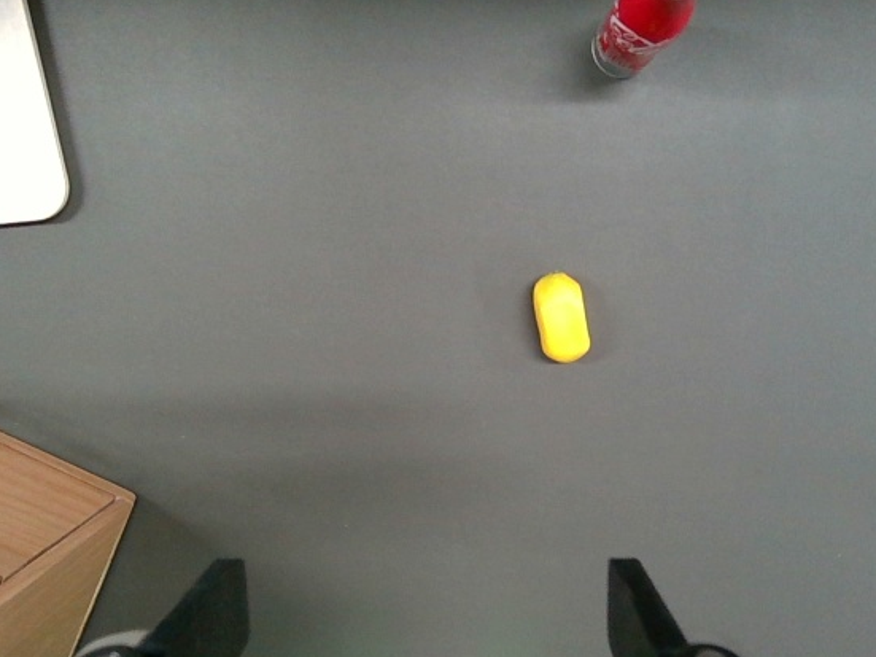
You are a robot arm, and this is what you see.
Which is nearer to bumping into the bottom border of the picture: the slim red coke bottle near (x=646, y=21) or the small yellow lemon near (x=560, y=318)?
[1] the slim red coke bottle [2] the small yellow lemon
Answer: 2
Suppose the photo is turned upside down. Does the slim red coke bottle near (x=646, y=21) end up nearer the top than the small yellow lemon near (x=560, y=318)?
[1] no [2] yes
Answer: 1
